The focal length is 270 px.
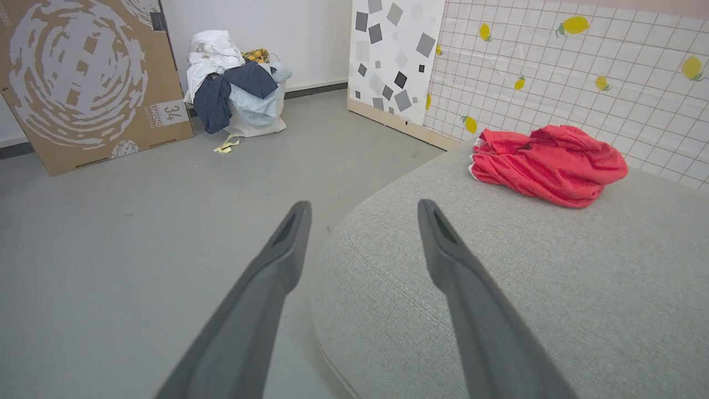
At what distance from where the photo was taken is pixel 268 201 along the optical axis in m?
0.977

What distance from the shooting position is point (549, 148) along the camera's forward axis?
35.1 centimetres

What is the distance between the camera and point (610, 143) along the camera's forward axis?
839mm

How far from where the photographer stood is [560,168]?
33.3 cm

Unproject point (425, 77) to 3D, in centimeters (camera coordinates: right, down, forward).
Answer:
(32.9, -51.1, 123.2)

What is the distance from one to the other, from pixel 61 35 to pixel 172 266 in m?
0.918

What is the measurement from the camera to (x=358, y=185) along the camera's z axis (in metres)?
1.064

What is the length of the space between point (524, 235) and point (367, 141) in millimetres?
1133

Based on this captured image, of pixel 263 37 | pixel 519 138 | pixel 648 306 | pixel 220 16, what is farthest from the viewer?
pixel 263 37

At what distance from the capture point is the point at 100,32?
37.07 inches

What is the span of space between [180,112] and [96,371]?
1.074m

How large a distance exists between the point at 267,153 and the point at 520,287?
1.198 metres

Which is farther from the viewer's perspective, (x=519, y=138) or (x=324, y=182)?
(x=324, y=182)

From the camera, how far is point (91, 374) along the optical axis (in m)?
0.508

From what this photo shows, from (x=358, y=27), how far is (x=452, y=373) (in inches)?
60.36

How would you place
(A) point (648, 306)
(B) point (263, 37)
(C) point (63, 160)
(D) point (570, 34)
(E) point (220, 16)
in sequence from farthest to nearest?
1. (B) point (263, 37)
2. (E) point (220, 16)
3. (C) point (63, 160)
4. (D) point (570, 34)
5. (A) point (648, 306)

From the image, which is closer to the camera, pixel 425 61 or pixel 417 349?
pixel 417 349

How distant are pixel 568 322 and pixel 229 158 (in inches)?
50.22

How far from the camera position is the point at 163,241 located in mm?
815

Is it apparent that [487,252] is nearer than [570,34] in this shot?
Yes

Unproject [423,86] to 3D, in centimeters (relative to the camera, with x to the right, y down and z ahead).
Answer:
(32.6, -48.0, 125.2)

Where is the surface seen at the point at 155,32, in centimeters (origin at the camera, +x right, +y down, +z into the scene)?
(-78.5, -62.6, 104.6)

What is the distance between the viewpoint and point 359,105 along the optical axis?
1620 millimetres
